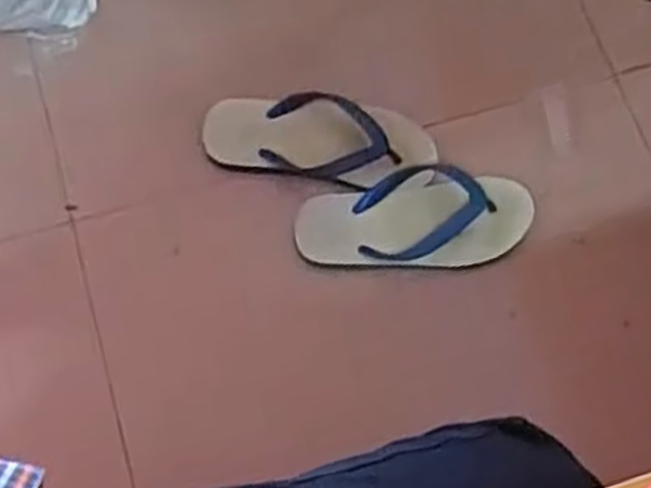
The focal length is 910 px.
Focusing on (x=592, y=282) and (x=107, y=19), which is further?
(x=107, y=19)

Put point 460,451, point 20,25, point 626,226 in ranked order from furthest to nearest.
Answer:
1. point 20,25
2. point 626,226
3. point 460,451

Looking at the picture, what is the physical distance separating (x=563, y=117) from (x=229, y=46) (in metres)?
0.375

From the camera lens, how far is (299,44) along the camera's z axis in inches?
40.89

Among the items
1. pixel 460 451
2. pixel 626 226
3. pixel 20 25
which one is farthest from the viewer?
pixel 20 25

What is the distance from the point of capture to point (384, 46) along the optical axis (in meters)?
1.047

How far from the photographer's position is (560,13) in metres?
1.011

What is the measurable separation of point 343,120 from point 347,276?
0.155m

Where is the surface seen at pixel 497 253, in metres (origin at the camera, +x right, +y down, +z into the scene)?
(0.171, 0.009, 0.893)

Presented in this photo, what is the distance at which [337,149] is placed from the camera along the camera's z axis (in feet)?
2.971

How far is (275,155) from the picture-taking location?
92.6cm

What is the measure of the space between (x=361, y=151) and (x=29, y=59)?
1.196 ft

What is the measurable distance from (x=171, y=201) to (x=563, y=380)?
439mm

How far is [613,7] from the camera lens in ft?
3.474

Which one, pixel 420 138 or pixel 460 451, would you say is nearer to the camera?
pixel 460 451

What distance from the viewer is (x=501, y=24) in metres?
1.028

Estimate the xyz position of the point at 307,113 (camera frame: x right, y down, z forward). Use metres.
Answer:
(-0.018, -0.130, 0.923)

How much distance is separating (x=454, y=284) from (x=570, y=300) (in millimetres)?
118

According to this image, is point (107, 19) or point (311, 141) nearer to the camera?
point (311, 141)

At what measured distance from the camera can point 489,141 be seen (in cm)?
95.2

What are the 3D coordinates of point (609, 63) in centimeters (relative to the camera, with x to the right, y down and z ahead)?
(30.4, -19.2, 96.4)

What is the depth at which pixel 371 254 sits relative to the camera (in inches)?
34.93

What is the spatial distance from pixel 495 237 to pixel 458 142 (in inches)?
4.71
